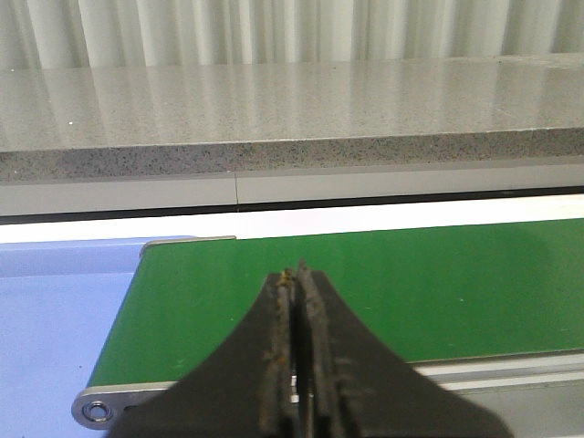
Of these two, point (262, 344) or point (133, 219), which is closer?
point (262, 344)

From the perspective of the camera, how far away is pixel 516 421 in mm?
285

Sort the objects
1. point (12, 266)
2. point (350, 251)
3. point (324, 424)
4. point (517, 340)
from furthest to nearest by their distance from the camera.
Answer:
1. point (12, 266)
2. point (350, 251)
3. point (517, 340)
4. point (324, 424)

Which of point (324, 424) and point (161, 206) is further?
point (161, 206)

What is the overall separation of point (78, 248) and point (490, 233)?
0.39 metres

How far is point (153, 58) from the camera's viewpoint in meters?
1.01

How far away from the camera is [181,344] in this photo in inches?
10.71

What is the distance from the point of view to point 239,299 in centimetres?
30.9

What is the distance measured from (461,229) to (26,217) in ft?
1.68

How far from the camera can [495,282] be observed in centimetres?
31.7

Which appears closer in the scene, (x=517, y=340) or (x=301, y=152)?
(x=517, y=340)

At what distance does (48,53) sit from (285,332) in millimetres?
1114

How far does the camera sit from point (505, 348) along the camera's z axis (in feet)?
0.86

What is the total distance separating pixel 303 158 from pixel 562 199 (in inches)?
12.62

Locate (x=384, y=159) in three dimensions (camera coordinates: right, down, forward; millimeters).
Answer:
(115, -49, 559)

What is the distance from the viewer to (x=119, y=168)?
1.767ft

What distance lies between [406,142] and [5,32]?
3.077 ft

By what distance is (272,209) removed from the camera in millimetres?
587

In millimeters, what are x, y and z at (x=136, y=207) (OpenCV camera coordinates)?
(-199, 11, 572)

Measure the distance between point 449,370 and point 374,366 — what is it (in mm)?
204

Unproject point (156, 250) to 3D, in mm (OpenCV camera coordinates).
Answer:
(-111, 42, 366)

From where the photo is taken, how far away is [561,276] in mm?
321

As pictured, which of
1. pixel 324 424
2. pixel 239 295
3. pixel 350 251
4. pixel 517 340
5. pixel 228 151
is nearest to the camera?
pixel 324 424
